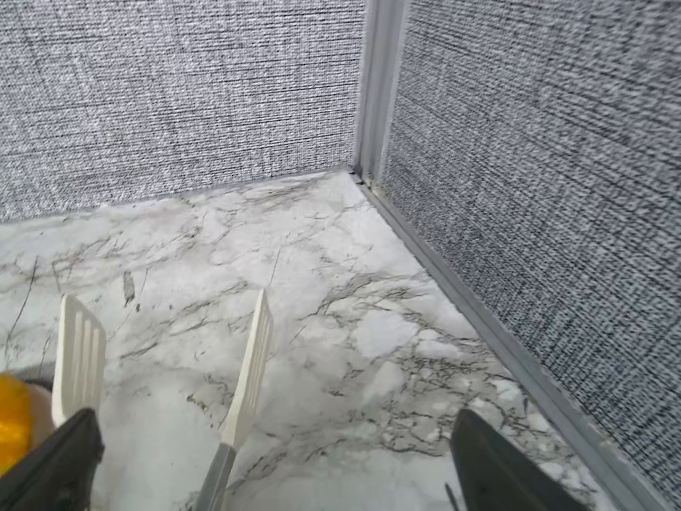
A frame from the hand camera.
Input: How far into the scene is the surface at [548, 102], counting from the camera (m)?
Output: 0.308
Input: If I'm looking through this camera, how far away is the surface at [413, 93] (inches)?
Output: 17.7
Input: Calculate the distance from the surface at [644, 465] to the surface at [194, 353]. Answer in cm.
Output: 34.0
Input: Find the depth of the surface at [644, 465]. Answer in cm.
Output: 30.9
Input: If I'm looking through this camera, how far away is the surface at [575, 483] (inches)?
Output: 9.9
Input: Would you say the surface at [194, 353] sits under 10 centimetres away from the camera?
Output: No
